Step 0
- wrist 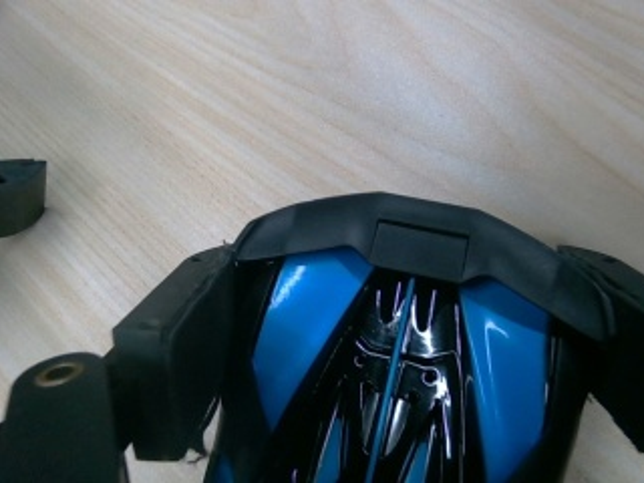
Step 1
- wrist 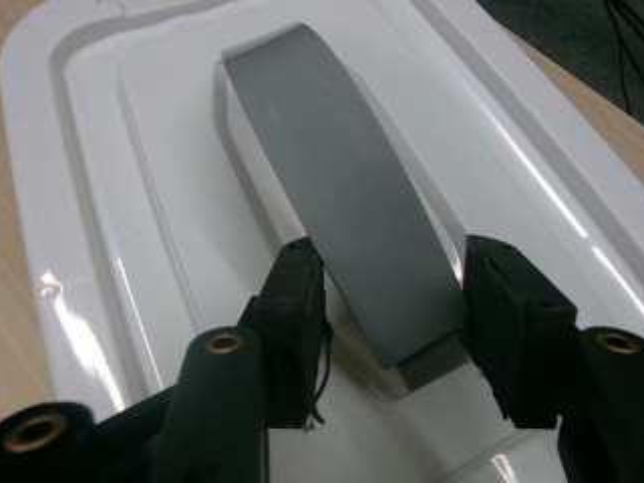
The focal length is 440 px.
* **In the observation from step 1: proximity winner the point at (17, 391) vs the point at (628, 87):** The point at (17, 391)
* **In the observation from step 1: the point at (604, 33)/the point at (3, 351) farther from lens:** The point at (604, 33)
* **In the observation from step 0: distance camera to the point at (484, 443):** 7.0 cm
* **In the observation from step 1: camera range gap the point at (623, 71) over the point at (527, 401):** 109.1 cm
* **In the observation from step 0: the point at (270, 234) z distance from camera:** 8.1 cm
